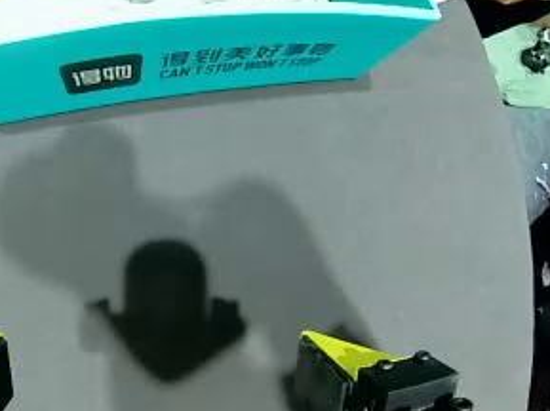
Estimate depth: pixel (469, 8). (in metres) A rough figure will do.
0.52 m
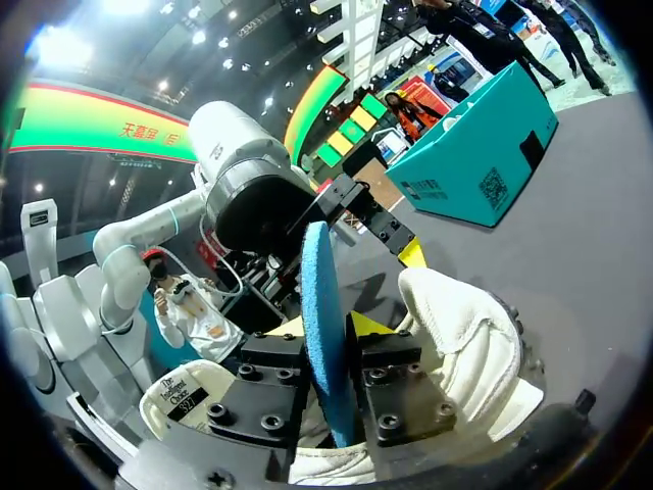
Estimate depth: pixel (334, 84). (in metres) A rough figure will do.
5.92 m
